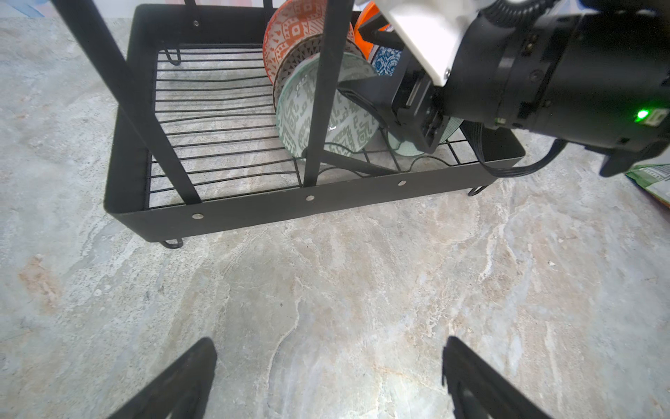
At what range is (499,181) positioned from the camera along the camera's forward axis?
0.345m

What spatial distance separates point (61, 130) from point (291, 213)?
0.291 m

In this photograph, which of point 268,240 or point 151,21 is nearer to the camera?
point 268,240

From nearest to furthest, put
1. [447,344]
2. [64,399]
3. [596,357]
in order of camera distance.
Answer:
[447,344]
[64,399]
[596,357]

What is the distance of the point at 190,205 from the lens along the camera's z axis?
0.182 metres

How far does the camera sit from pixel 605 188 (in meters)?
0.372

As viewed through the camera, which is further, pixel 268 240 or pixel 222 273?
pixel 268 240

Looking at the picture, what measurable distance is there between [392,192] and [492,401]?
0.200 metres

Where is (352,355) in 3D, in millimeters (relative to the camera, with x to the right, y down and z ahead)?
(21, 123, 218)

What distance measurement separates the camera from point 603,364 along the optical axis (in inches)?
9.82

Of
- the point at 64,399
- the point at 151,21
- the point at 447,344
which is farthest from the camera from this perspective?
the point at 151,21

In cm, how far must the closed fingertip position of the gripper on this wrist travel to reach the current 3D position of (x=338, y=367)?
14.2

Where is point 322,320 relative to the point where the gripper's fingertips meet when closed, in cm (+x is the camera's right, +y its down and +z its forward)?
(-0.6, 4.5, 13.3)

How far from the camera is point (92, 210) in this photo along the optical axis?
9.41 inches

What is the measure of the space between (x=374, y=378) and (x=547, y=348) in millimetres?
194

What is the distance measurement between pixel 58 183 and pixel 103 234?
80 millimetres

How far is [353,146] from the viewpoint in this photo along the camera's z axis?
30.3 cm

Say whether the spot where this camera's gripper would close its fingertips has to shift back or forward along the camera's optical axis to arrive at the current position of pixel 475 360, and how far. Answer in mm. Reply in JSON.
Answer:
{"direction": "back", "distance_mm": 17}

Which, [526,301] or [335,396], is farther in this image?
[526,301]

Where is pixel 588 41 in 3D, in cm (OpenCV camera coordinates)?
(12.2, -7.6, 11.0)

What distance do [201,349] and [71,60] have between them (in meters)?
0.460

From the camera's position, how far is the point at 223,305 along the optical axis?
0.220 metres

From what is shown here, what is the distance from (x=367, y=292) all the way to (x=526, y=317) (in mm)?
181

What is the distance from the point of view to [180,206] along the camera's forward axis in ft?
0.590

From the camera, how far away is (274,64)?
277 millimetres

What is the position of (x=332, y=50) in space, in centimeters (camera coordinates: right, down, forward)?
(0.1, -7.5, 11.5)

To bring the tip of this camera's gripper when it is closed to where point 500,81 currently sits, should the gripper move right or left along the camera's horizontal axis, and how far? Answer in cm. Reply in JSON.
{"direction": "right", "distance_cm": 10.0}
